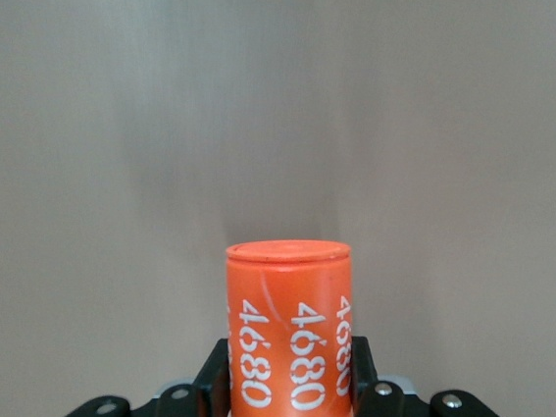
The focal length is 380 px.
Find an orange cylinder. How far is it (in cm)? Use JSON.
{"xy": [288, 287], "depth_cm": 11.7}
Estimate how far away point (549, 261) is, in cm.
23.8
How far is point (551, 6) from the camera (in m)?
0.228
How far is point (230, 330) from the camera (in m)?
0.127
